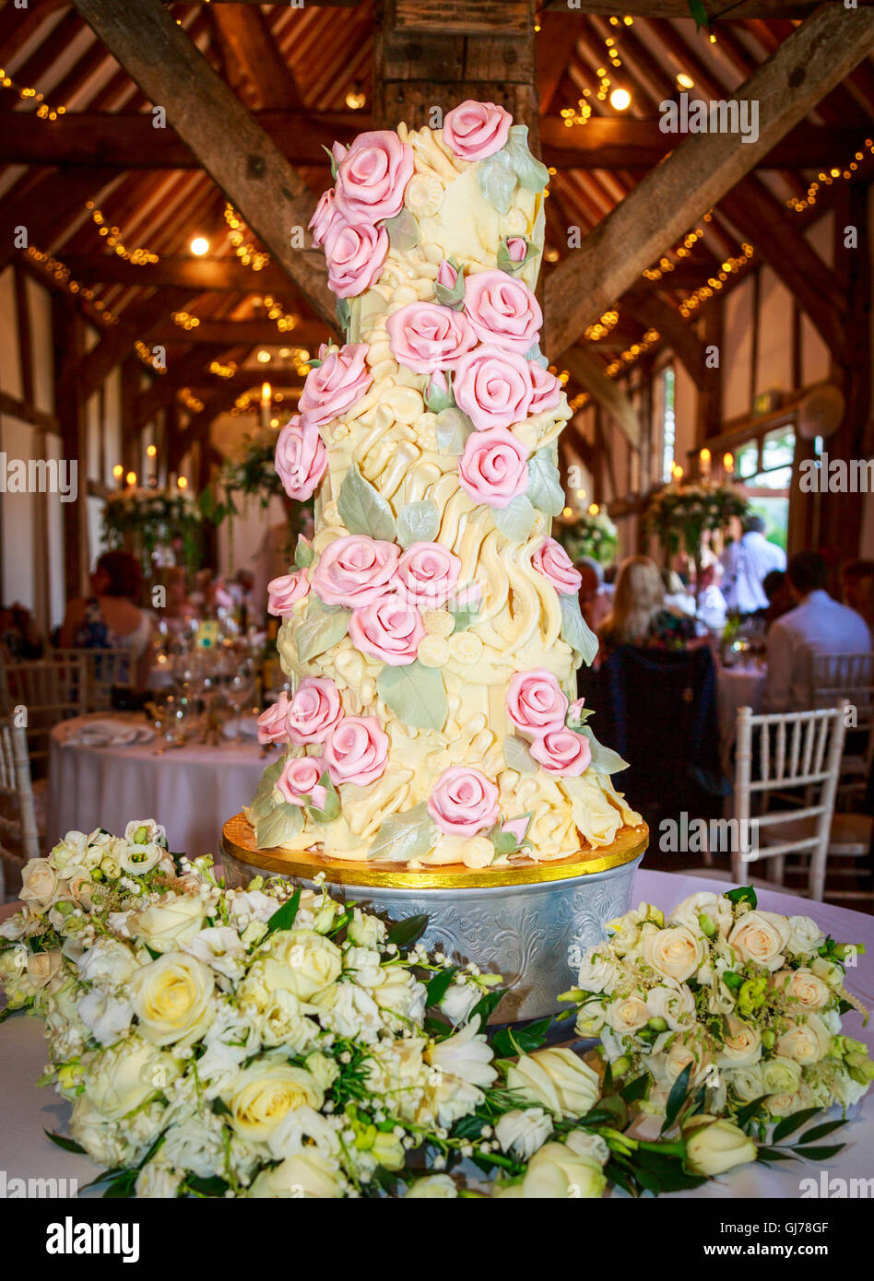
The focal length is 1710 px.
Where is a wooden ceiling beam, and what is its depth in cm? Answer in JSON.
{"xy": [702, 173], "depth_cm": 321.1}
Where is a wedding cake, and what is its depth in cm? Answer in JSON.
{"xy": [430, 531], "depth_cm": 147.1}
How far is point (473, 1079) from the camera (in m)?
1.253
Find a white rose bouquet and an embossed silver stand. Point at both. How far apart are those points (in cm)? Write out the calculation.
White rose bouquet: at (723, 1017), depth ≈ 132.4 cm
Embossed silver stand: at (479, 907), depth ≈ 142.5 cm
Difference across the image ≈ 19.9 cm
Depth difference = 142.5 − 132.4 = 10.1 cm
Distance = √(difference across the image² + depth difference²) = √(19.9² + 10.1²) = 22.3 cm
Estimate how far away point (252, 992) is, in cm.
122.8
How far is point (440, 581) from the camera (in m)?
1.454
